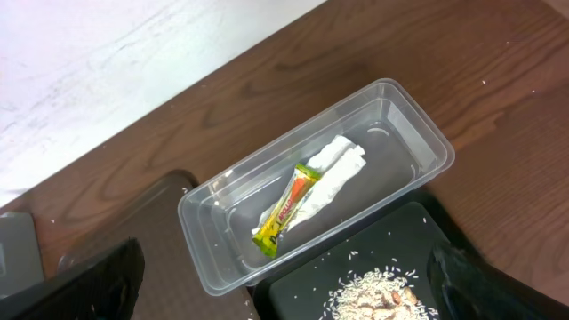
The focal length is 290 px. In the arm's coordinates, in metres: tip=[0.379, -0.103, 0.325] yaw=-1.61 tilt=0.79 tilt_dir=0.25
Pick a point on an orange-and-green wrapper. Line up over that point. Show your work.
Orange-and-green wrapper: at (305, 178)
Going straight down, the gripper lands at: (348, 257)
Offset right in the picture: about -0.053 m
Offset up in the picture: about 0.110 m
Picture right, in the arm's axes = (cos(yaw), sin(yaw)) = (cos(-1.61), sin(-1.61)) = (-0.039, -0.999)
Picture up, in the arm's axes = (-sin(yaw), cos(yaw)) = (0.999, -0.039)
Move = offset right * picture right + offset up * picture up = -0.053 * (-0.039, -0.999) + 0.110 * (0.999, -0.039) = (0.112, 0.049) m
New position = tip + move = (0.379, -0.103) + (0.112, 0.049) = (0.491, -0.054) m
Distance to move = sqrt(0.112^2 + 0.049^2) = 0.122 m
Lined up already (within 0.02 m)? 0.122 >= 0.02, so no
